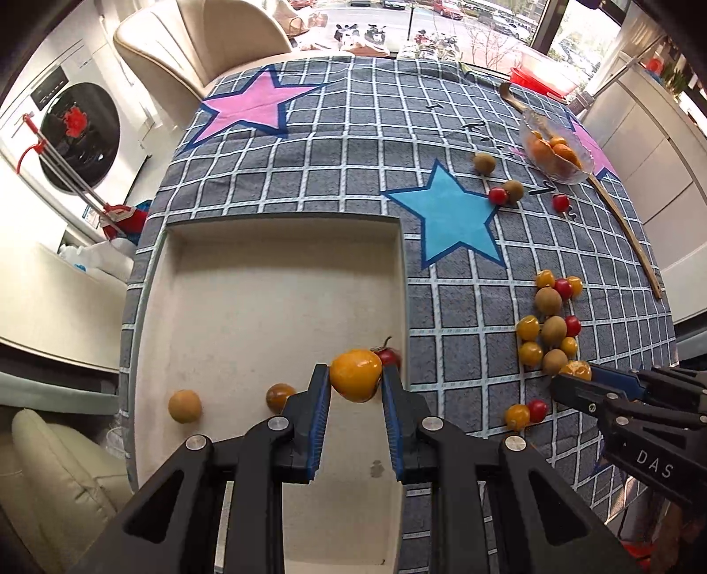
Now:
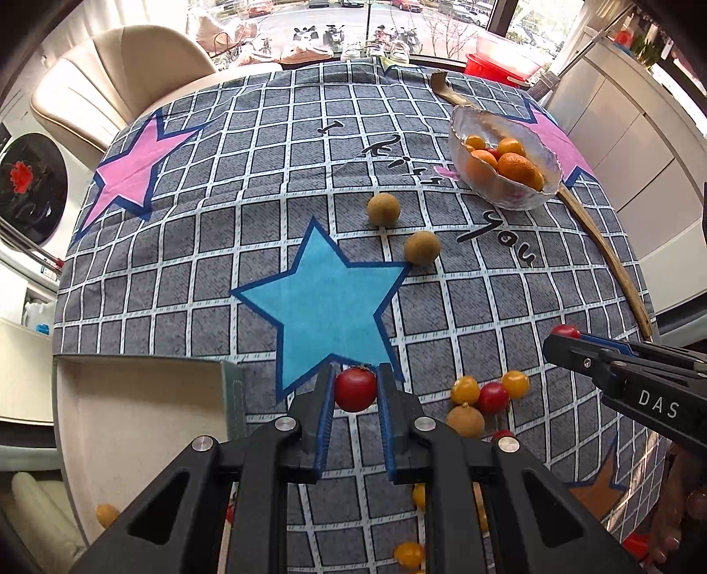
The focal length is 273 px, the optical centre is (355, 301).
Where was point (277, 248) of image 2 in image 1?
[414, 172]
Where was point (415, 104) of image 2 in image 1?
[489, 103]
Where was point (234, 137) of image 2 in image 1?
[358, 97]
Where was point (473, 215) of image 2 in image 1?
[537, 180]
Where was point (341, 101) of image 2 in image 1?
[437, 90]
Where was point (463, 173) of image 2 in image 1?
[529, 153]
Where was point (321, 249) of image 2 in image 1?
[445, 178]
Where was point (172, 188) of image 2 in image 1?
[308, 120]
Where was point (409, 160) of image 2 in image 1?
[493, 139]
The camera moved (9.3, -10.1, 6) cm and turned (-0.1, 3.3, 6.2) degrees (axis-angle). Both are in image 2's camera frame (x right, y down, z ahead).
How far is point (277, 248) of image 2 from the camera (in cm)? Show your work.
Same point in image 1: (414, 172)
Lens distortion: too large to triangulate
Depth by eye ~ 20.6 cm
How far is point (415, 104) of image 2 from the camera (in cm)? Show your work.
Same point in image 1: (489, 103)
Lens distortion: too large to triangulate
Depth by eye ~ 28.1 cm
